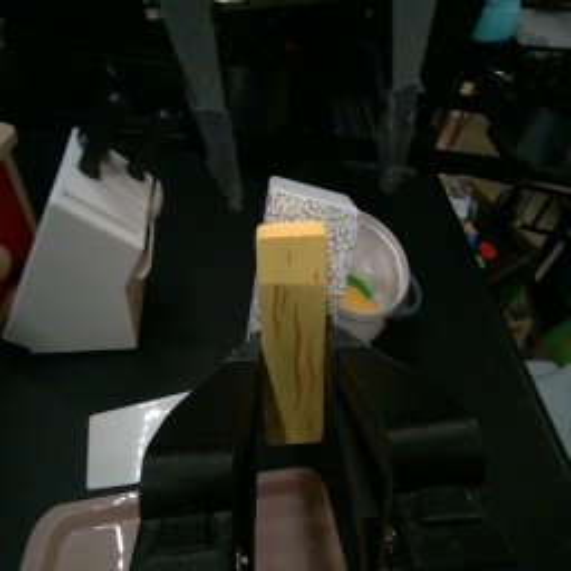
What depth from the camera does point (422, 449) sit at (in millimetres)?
72

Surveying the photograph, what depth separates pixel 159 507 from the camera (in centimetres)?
7.0

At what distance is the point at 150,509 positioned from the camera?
0.070m

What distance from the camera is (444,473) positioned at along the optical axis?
0.072m

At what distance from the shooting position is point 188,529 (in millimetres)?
70

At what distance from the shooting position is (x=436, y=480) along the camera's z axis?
72 mm

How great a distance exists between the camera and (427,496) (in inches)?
2.83

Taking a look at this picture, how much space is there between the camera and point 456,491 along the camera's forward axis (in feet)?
0.237
